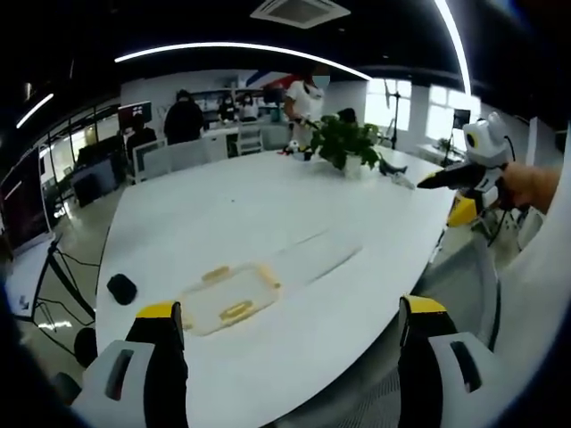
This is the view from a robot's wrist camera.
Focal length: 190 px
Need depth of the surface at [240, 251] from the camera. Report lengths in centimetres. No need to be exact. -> 44 cm
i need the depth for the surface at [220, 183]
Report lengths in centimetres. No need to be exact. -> 80 cm
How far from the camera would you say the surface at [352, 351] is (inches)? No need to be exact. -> 9 in
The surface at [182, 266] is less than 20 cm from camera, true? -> no
